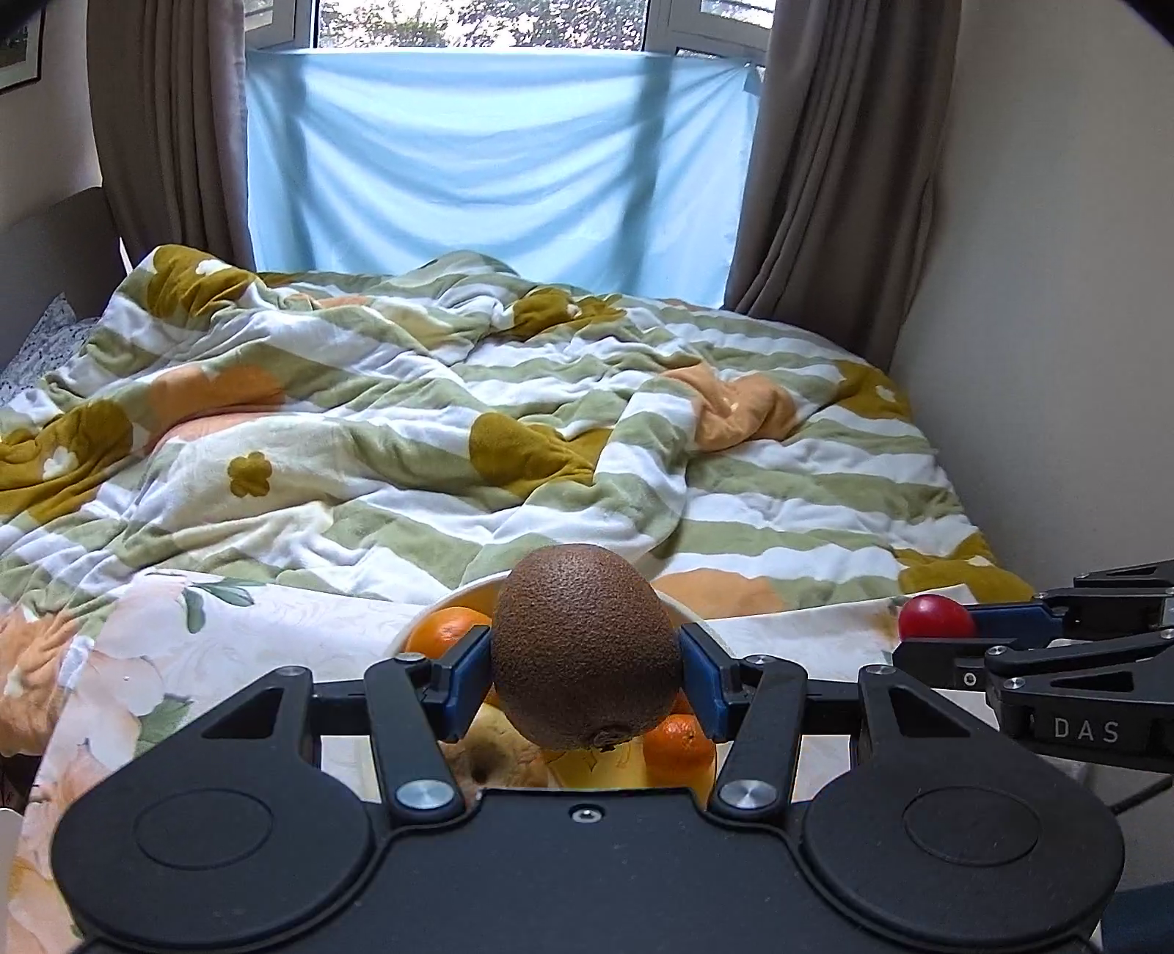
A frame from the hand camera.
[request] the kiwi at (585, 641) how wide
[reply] Around 0.046 metres across.
